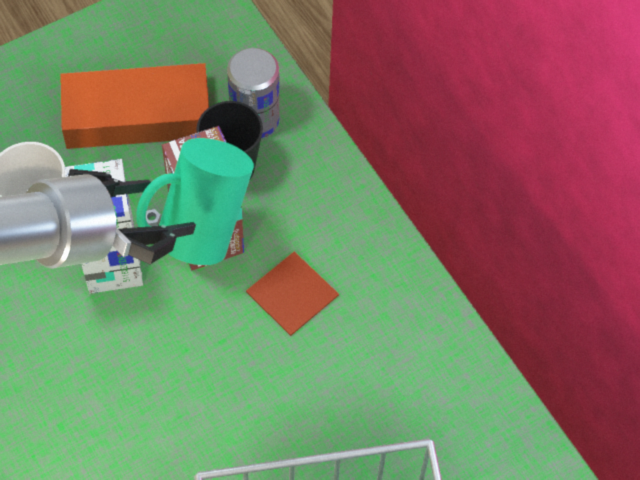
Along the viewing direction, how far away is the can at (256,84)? 1.84 meters
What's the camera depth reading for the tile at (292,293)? 1.84 meters
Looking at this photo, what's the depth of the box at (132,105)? 1.92 meters
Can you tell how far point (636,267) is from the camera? 1.88 meters
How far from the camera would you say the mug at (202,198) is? 1.46 meters
